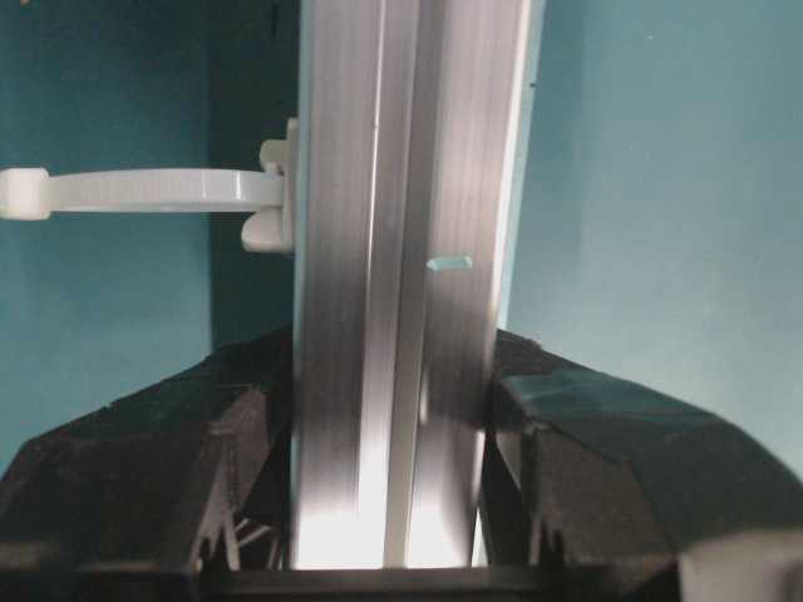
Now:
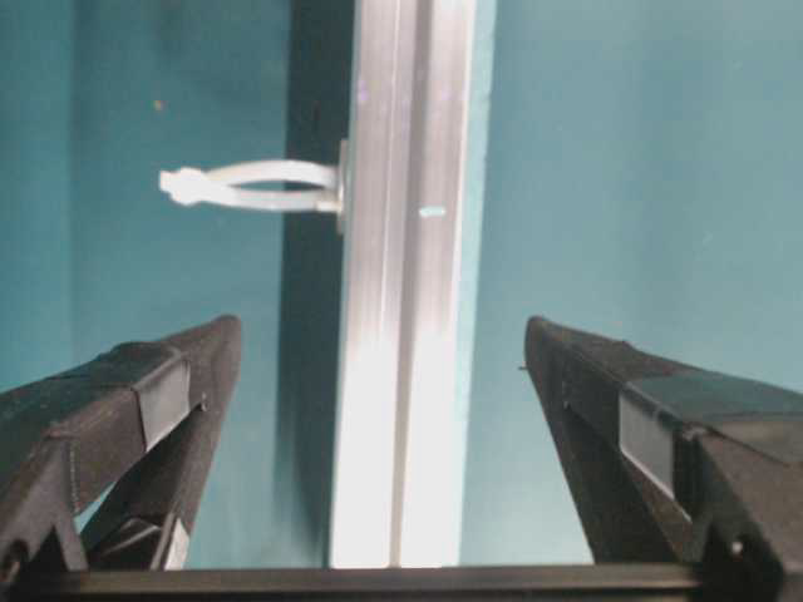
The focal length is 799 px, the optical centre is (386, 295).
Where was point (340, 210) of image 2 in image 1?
[287, 245]
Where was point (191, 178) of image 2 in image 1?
[34, 184]
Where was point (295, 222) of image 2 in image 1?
hidden
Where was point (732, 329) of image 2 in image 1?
out of view
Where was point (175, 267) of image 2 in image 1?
[62, 258]
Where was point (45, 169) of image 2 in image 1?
out of view
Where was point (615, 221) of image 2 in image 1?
[718, 194]
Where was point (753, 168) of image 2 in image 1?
out of view
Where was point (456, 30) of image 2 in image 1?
out of view
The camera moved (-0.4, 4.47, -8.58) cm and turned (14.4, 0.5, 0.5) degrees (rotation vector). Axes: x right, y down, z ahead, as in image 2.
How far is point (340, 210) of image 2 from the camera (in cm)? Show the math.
Match in image 1: (287, 245)
Lens distortion: small
With the camera's turn undone = (287, 245) rotated by (-14.4, -0.5, -0.5) degrees = (279, 449)
Disparity in y = 449 - 210 = 239 px
Pixels from centre = 449 - 295 = 154 px
Depth = (focal length * move down - pixels from centre * move ahead) / disparity = (799 * 4.47 - 154 * (-8.58)) / 239 = (3571.53 - (-1321.32)) / 239 = 4892.85 / 239 = 20.5 cm
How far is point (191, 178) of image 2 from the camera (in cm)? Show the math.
Match in image 1: (34, 184)
Lens distortion: small
With the camera's turn undone = (34, 184) rotated by (-14.4, -0.5, -0.5) degrees = (26, 389)
Disparity in y = 389 - 178 = 211 px
Pixels from centre = 389 - 295 = 94 px
Depth = (focal length * move down - pixels from centre * move ahead) / disparity = (799 * 4.47 - 94 * (-8.58)) / 211 = (3571.53 - (-806.52)) / 211 = 4378.05 / 211 = 20.7 cm
